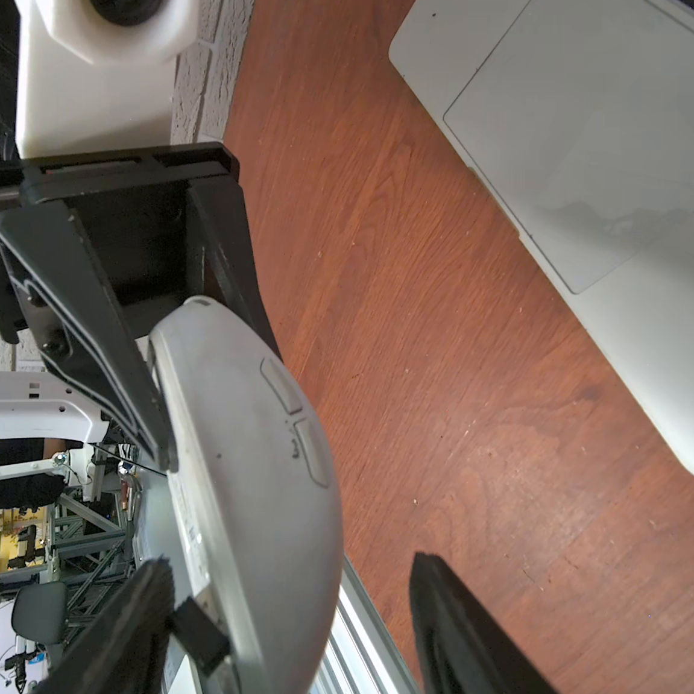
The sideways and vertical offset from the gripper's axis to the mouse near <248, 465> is 1.1 centimeters left and 2.6 centimeters up.
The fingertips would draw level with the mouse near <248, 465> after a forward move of 0.9 centimeters.
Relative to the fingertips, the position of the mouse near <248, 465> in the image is higher.
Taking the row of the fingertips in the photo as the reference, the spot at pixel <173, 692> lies below it.
